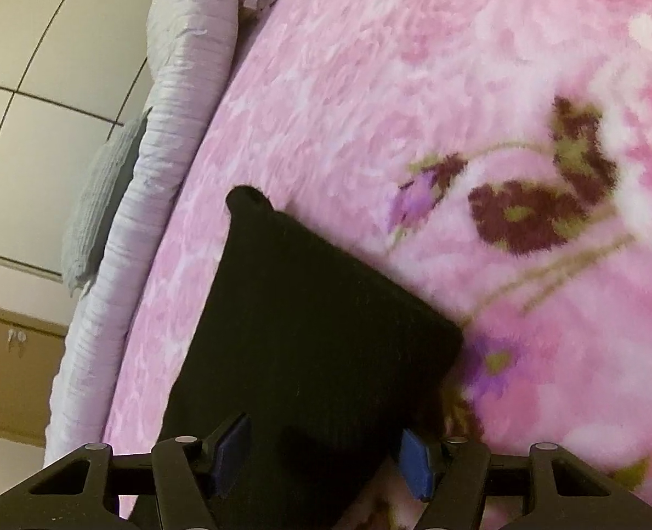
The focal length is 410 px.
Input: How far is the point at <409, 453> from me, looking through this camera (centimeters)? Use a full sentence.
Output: The point at <409, 453> sits 9.9 centimeters from the camera.
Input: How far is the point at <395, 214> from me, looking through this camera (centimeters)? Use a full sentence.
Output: The point at <395, 214> sits 19.5 centimeters from the camera.
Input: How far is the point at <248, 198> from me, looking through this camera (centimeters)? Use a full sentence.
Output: The point at <248, 198> sits 25.0 centimeters from the camera.
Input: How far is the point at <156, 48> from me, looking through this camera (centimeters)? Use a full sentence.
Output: The point at <156, 48> sits 98.6 centimeters from the camera.
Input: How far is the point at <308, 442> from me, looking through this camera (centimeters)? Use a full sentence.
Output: The point at <308, 442> sits 14.7 centimeters from the camera.
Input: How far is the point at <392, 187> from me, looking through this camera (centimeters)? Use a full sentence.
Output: The point at <392, 187> sits 20.4 centimeters from the camera.
